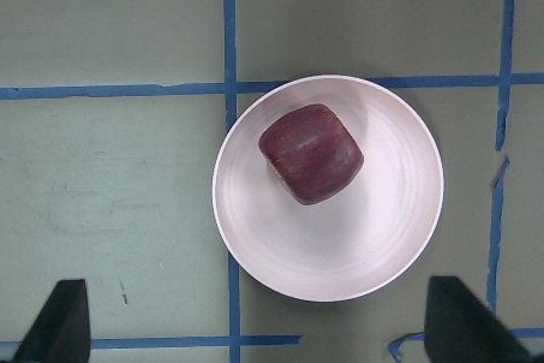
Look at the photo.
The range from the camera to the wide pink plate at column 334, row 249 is 50.5cm.
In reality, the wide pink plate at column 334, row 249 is 19.4cm wide.
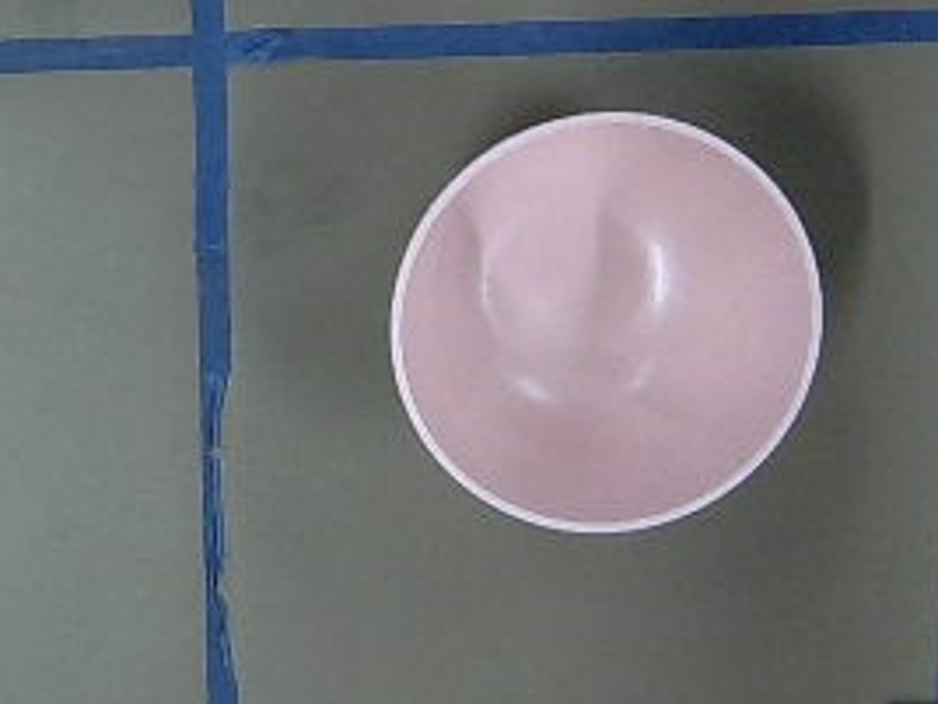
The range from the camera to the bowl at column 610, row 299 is 49.7cm.
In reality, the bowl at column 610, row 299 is 11.7cm wide.
